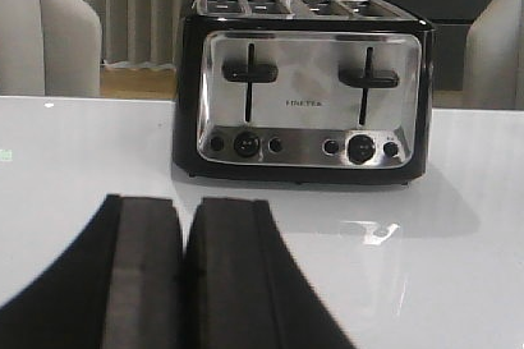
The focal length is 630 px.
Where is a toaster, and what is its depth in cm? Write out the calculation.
Pixel: (304, 87)
Endpoints: (178, 81), (430, 93)
Apparent span = sqrt((430 - 178)**2 + (93 - 81)**2) = 252 px
True span ~ 25.3 cm
Distance = focal length * true span / apparent span = 630 * 25.3 / 252 = 63.2 cm
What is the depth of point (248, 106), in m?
0.628
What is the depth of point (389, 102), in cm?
62.5
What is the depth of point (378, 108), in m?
0.626
